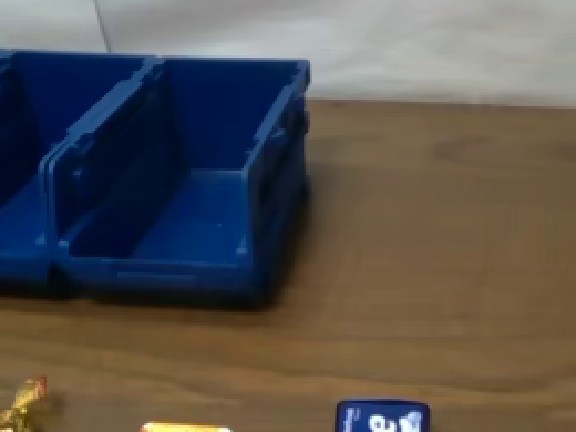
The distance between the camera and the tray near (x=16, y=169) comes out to 512 millimeters.
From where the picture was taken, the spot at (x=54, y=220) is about 377 millimeters away.
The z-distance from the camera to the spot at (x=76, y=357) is 373 millimeters.
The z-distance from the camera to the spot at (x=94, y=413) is 339 millimeters.
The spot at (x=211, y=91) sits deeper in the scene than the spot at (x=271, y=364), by 137 millimeters.
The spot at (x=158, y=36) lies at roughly 619 millimeters from the camera.
